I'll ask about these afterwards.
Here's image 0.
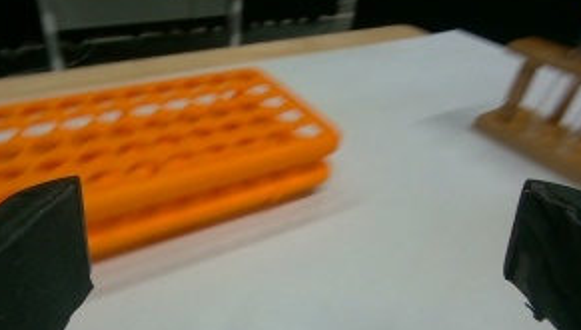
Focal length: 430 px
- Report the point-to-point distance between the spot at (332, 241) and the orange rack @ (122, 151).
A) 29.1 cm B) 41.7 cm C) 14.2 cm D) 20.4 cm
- C
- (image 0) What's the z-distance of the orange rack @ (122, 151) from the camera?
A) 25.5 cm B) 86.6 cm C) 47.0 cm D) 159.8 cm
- A
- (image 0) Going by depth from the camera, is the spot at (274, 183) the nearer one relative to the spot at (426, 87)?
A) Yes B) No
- A
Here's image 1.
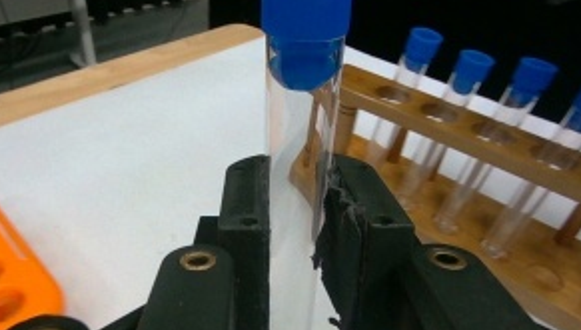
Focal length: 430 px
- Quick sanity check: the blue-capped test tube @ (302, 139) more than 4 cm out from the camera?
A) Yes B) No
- A
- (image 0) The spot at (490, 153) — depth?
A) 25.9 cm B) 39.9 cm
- B
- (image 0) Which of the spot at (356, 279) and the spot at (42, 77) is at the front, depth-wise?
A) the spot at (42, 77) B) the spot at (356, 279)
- B
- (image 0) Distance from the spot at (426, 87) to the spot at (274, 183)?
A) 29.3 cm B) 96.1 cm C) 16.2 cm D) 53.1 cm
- A
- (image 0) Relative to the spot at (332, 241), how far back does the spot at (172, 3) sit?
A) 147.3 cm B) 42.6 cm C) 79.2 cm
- A
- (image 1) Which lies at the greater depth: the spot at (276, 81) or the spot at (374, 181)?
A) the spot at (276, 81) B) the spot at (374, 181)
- B
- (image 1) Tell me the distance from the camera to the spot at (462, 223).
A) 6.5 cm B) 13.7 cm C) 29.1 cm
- C
